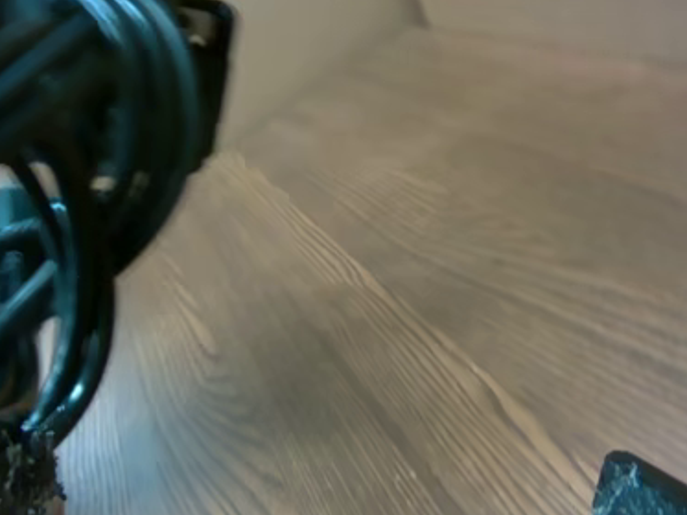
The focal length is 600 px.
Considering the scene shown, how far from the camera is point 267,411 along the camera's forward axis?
49.3cm

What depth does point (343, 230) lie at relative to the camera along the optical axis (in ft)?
2.111

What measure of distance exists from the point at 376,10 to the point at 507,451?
0.823 meters

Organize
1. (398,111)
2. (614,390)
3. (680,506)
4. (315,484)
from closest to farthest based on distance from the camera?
1. (680,506)
2. (614,390)
3. (315,484)
4. (398,111)

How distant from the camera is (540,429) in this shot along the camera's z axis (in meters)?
0.379

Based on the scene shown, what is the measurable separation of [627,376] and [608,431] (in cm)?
4.2

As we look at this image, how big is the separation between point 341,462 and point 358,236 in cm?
26.4

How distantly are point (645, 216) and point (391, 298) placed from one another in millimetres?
215

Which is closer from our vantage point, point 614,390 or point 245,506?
point 614,390

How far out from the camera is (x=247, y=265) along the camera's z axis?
677mm

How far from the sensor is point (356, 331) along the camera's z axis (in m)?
0.518

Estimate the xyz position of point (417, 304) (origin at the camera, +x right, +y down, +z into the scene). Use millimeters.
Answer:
(62, 40, 511)

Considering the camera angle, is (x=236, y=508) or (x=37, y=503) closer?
(x=37, y=503)

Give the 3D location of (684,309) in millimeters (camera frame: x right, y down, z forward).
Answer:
(225, 35, 399)

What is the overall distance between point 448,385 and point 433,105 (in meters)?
0.446

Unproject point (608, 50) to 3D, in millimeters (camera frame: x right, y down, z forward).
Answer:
(300, -235, 681)

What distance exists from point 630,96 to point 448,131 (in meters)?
0.195

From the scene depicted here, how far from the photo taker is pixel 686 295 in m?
0.407

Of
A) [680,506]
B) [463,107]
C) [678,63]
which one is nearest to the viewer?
[680,506]

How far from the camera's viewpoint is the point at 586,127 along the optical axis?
595mm

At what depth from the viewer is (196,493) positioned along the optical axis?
460 mm

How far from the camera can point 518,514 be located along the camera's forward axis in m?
0.345

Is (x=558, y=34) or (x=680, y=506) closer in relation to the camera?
(x=680, y=506)
